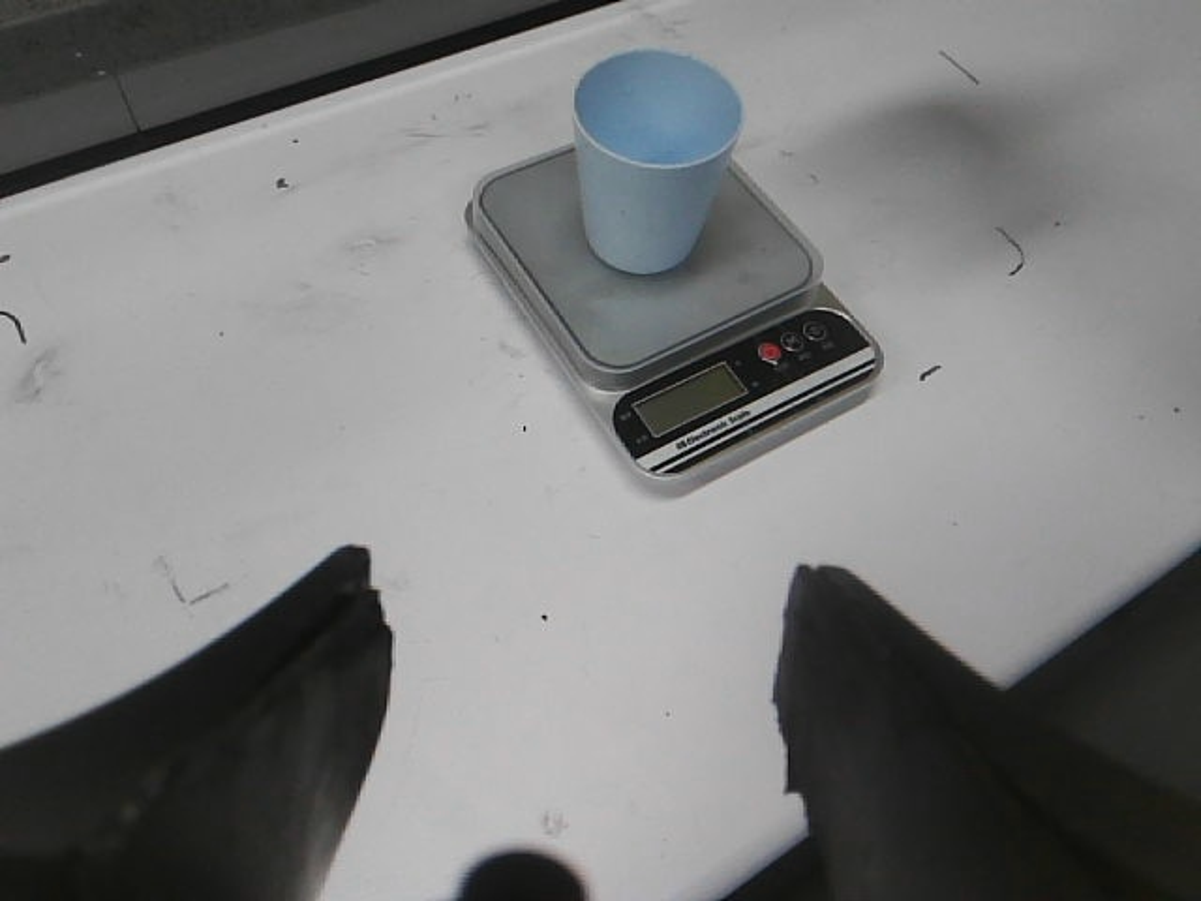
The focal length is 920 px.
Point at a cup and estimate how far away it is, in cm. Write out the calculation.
Pixel: (657, 111)
Opposite edges: (658, 51), (658, 271)
Apparent size = 271 − 51 = 220 px
Actual size ≈ 9.9 cm
Depth = focal length × actual size / apparent size = 920 × 9.9 / 220 = 41.4 cm
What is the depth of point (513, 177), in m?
0.491
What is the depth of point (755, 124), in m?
0.583
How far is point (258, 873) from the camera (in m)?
0.082
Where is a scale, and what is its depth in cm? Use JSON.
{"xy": [706, 361], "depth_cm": 45.1}
